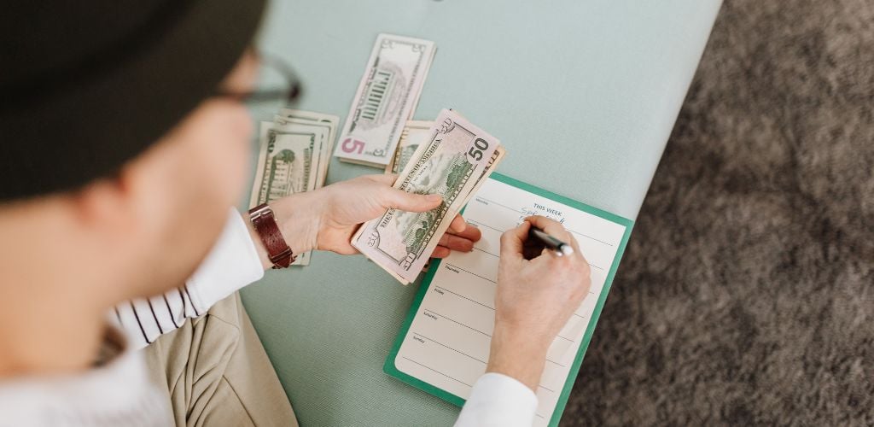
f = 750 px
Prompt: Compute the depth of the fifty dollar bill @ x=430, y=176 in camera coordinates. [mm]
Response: 733 mm, roughly.

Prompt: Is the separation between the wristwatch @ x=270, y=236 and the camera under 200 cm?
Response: Yes.

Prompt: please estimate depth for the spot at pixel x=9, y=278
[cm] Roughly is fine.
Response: The depth is 37 cm.

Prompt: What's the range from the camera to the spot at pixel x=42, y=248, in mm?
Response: About 372 mm from the camera.

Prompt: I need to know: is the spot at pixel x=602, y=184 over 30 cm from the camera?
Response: Yes.

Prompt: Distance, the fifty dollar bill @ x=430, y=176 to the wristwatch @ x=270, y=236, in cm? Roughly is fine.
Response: roughly 16 cm

